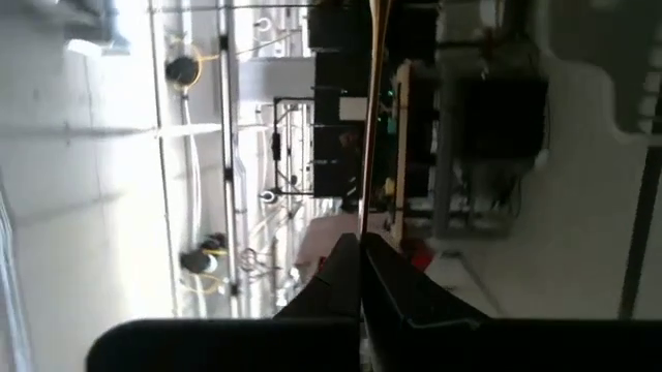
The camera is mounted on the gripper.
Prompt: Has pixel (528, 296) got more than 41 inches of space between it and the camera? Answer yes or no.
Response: yes

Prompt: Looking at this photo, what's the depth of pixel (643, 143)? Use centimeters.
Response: approx. 134.0 centimeters

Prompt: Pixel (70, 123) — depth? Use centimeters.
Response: approx. 222.3 centimeters

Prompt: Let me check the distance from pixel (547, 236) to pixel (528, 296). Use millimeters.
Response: approx. 450 millimeters

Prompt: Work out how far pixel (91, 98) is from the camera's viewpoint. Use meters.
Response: approx. 2.363 meters

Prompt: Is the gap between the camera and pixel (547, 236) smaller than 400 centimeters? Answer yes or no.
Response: yes

